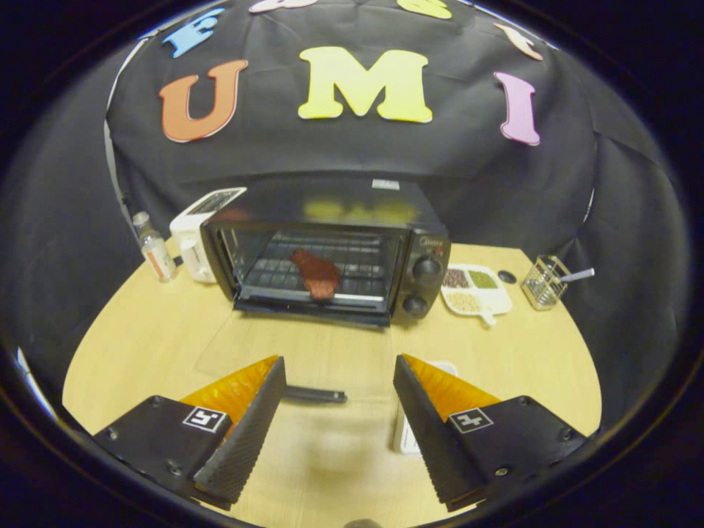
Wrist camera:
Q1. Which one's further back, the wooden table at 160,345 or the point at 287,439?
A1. The wooden table at 160,345.

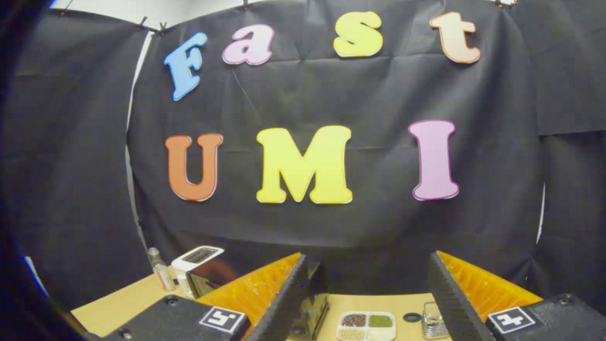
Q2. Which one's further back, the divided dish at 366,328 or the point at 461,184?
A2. The point at 461,184.

